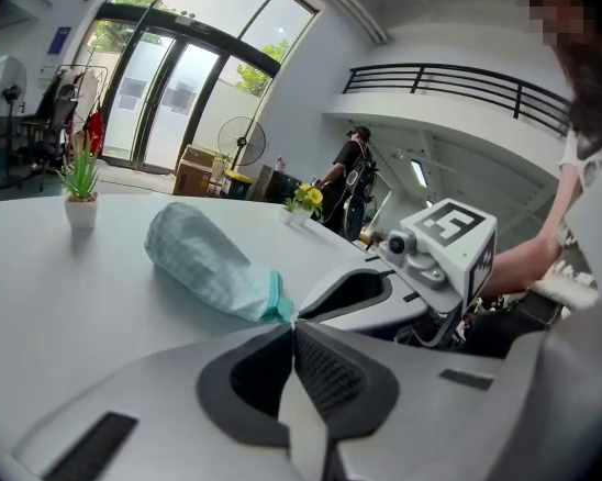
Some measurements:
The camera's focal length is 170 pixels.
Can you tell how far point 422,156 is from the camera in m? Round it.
2.8 meters
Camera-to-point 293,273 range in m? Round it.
0.3 meters
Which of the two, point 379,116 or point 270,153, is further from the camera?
Point 270,153
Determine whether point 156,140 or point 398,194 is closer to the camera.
Point 156,140
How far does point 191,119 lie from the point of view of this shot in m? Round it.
2.0 meters
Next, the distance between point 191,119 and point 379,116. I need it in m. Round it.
3.1 meters
